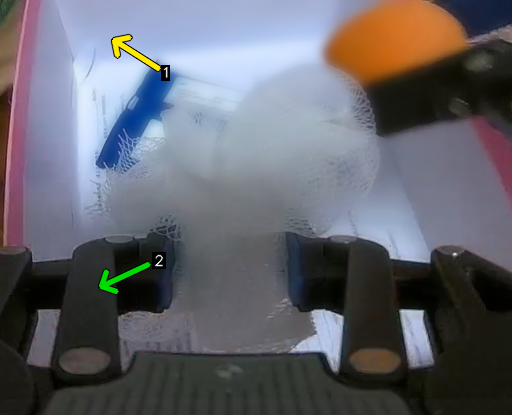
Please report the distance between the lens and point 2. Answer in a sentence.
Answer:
It's about 8.9 cm away.
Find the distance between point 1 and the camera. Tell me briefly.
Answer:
31.5 cm or so.
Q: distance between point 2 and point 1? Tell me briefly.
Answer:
Around 26.8 cm.
